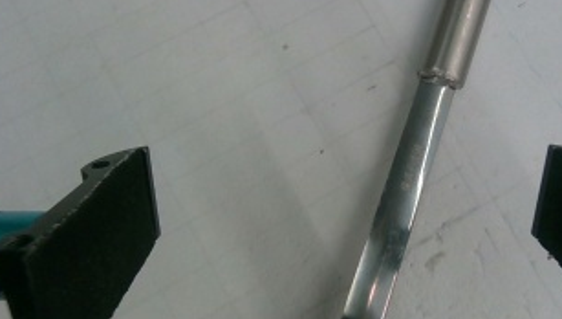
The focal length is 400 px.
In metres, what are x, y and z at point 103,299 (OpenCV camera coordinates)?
(-0.031, 0.025, 0.073)

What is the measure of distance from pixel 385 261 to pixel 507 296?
59 millimetres

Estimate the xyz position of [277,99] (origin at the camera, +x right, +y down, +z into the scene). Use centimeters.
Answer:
(-0.1, -2.7, 18.1)

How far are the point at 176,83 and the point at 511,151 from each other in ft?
0.518

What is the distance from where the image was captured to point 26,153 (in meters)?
0.179

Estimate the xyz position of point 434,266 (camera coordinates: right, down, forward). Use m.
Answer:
(0.069, 0.048, 0.176)

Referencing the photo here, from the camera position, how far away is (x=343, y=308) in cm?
17.5

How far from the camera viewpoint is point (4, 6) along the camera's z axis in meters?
0.183

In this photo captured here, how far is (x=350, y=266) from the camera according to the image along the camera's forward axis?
0.176m

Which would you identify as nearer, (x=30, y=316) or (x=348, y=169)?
(x=30, y=316)

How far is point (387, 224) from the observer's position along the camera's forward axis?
0.172 meters

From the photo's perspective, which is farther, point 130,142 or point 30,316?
point 130,142

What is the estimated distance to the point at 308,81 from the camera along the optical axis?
0.181 meters

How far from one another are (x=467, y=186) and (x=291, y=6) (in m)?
0.116

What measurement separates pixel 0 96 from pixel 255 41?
0.378 feet

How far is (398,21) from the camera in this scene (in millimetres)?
184

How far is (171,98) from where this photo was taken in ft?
0.593

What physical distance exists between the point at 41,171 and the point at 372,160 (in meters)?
0.146

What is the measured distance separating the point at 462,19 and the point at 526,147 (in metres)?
0.067

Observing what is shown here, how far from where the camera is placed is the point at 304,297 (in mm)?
175

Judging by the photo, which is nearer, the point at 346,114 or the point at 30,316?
the point at 30,316
